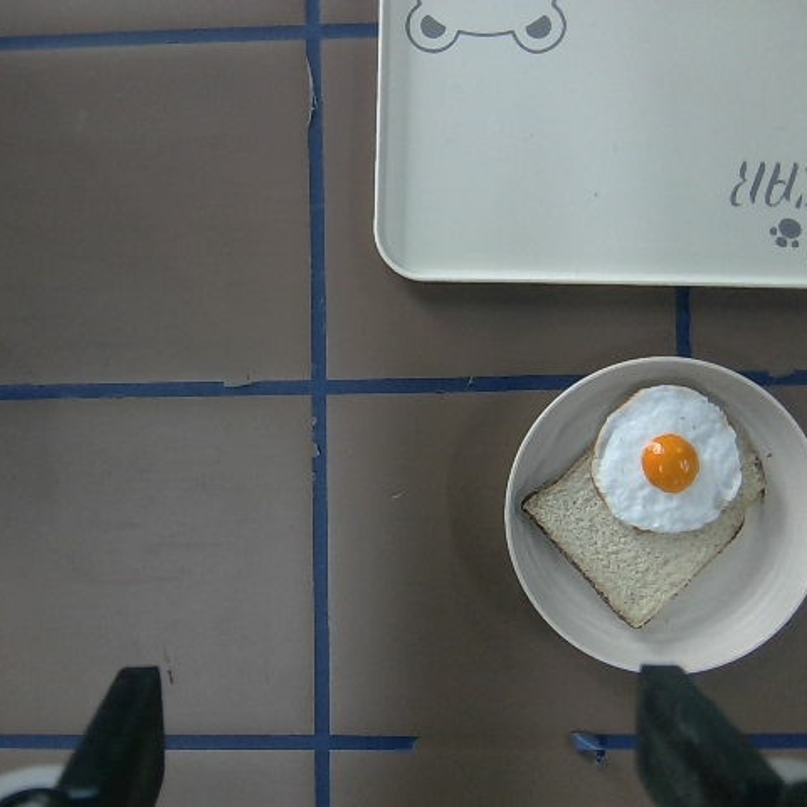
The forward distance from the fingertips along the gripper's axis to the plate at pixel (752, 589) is 33.4 cm.
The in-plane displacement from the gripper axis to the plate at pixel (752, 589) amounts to 25.5 cm right and 9.8 cm down.
